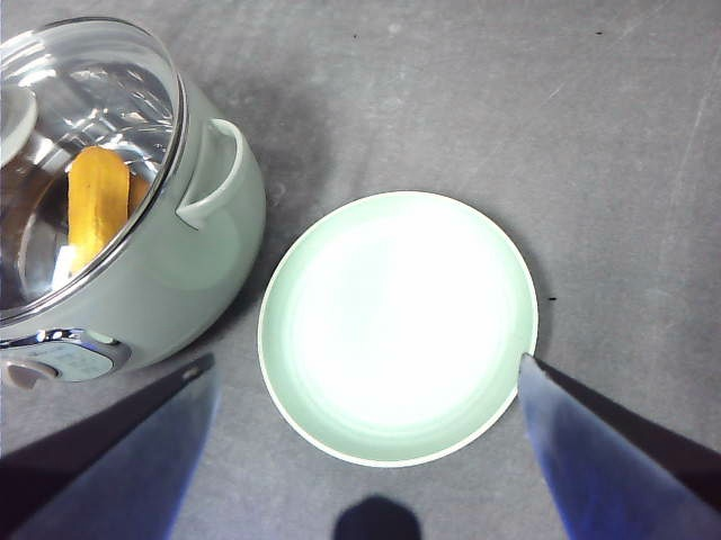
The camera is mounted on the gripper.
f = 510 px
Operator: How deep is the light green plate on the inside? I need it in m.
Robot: approx. 0.021 m
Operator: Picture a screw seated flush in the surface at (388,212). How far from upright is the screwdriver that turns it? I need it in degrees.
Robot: approx. 37 deg
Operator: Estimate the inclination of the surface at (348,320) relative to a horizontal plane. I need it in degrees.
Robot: approx. 1 deg
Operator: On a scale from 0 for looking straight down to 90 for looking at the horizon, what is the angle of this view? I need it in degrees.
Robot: approx. 28 deg
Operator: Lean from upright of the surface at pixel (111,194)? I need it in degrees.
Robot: approx. 22 deg
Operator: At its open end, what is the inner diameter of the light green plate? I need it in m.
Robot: approx. 0.191 m
